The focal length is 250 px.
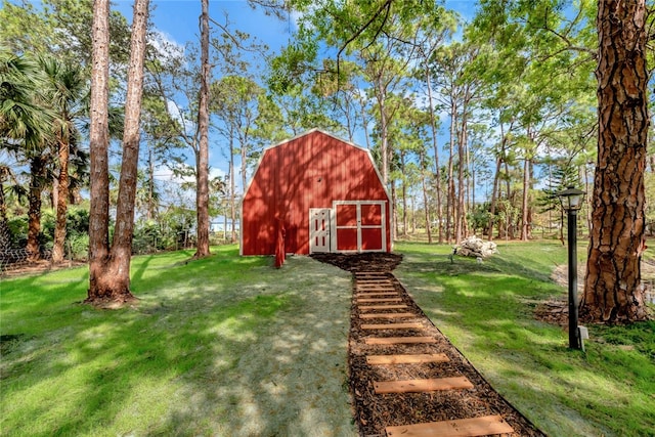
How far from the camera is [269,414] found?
6.17ft

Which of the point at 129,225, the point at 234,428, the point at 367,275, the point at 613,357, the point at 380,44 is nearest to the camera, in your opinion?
the point at 234,428

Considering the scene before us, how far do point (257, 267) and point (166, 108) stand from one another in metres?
14.5

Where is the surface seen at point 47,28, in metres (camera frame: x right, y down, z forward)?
(-13.37, -9.09, 11.95)

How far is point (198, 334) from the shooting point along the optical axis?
316 cm

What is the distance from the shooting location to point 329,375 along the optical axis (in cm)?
236

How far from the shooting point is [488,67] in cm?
747

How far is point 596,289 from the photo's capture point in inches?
130

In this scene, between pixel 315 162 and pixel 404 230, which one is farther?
pixel 404 230

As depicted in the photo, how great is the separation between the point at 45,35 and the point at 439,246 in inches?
893

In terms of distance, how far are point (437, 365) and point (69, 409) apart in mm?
3134

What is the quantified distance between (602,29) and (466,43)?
13.5 m

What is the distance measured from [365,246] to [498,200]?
1758 cm

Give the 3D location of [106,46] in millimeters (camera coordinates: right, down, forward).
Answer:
(-3720, -2900, 4219)

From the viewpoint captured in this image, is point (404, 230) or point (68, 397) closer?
point (68, 397)

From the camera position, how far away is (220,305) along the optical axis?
4215 millimetres

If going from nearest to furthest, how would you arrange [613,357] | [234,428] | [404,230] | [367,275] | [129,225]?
[234,428] < [613,357] < [129,225] < [367,275] < [404,230]

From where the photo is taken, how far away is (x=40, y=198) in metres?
9.27

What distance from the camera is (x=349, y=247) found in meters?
10.2

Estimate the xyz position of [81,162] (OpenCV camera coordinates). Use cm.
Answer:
(-1056, -242, 1073)

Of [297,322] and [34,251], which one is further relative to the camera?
[34,251]

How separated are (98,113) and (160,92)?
13.1 metres

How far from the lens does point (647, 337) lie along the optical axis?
2.80 m
